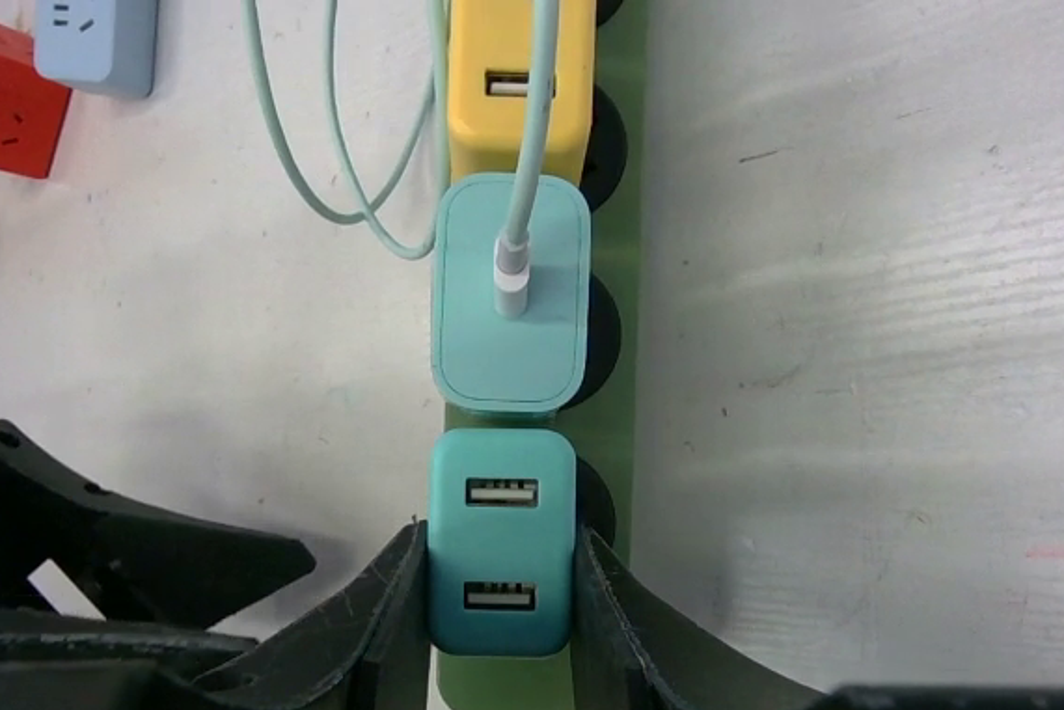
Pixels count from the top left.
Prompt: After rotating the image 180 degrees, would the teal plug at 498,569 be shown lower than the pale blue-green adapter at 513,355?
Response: no

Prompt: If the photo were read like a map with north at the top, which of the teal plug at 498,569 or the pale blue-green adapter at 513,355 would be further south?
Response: the teal plug

